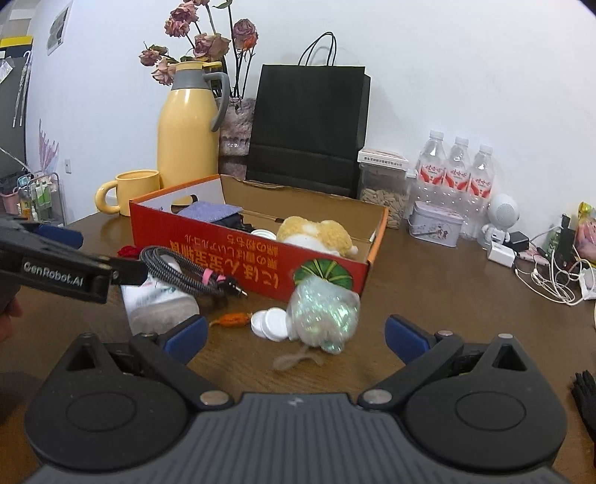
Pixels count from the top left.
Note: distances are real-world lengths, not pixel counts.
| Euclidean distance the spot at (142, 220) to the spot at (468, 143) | 67.5 cm. |
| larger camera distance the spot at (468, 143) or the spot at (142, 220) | The spot at (468, 143). |
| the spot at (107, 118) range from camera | 92.1 cm. |
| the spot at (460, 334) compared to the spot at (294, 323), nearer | The spot at (294, 323). |
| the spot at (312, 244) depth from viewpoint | 31.9 cm. |
